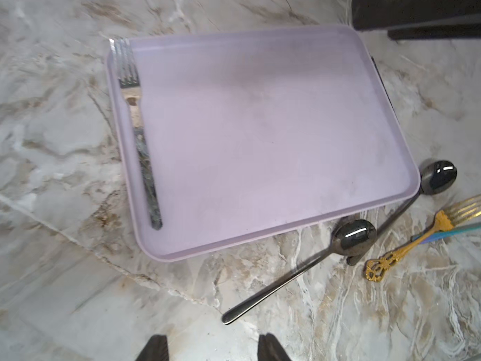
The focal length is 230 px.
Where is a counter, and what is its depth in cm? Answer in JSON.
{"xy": [12, 177], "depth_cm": 24.1}
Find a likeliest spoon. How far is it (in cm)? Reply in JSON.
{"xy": [294, 275], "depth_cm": 26.5}
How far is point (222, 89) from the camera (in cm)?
29.9
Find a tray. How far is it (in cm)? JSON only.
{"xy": [265, 141], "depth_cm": 29.4}
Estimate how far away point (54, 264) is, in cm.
23.1
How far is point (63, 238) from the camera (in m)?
0.24
